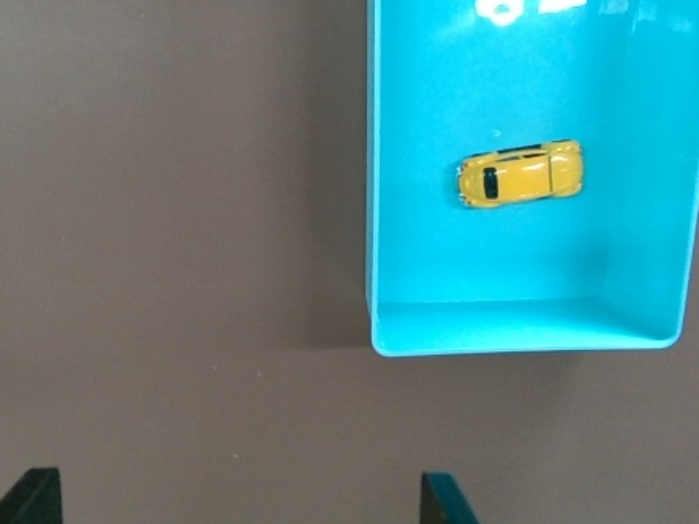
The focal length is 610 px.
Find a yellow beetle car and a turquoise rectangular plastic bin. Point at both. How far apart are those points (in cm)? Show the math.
Yellow beetle car: pixel (530, 173), depth ≈ 50.1 cm
Turquoise rectangular plastic bin: pixel (538, 16), depth ≈ 50.7 cm
Difference in the image plane ≈ 13.2 cm
Depth difference = 50.7 − 50.1 = 0.6 cm
Total distance = √(difference in the image plane² + depth difference²) = √(13.2² + 0.6²) = 13.2 cm
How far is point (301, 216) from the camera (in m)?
0.543
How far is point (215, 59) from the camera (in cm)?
51.0
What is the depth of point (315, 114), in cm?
52.3
